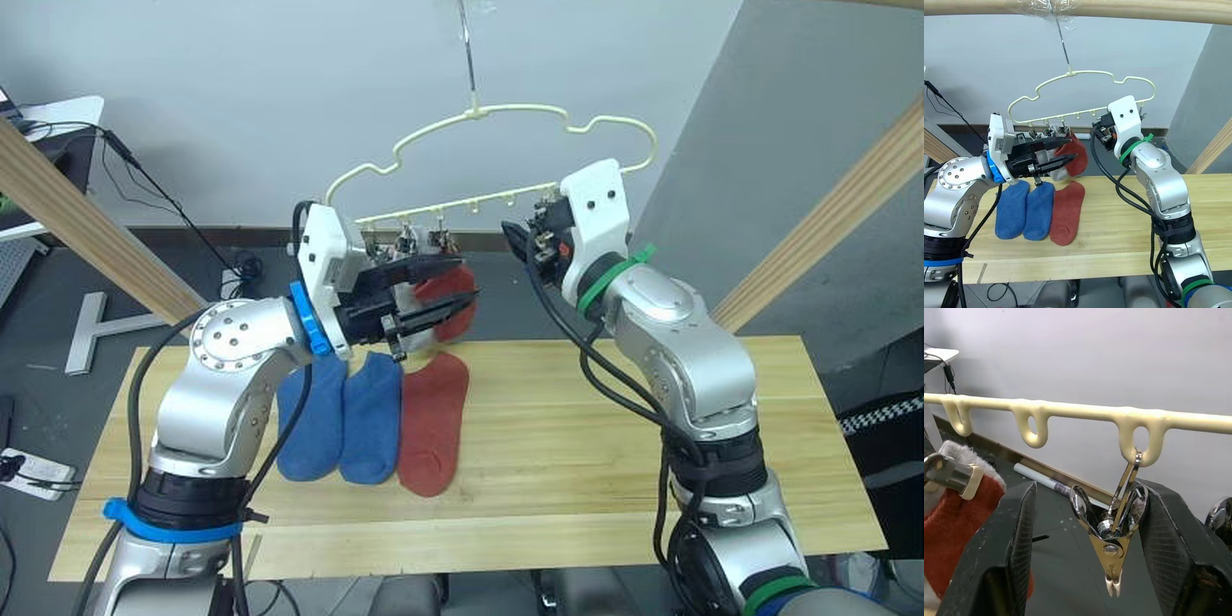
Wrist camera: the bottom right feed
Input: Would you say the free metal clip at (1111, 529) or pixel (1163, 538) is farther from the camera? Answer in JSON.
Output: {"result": "free metal clip at (1111, 529)"}
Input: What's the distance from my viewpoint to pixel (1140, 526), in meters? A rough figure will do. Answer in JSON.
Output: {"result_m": 0.09}
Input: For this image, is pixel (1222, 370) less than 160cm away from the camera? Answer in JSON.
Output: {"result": true}
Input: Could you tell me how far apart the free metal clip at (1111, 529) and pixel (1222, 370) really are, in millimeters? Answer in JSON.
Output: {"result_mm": 730}
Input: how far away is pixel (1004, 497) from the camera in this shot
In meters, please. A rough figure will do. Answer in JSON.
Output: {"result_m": 0.08}
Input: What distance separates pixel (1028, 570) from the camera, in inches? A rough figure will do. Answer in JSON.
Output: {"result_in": 3}
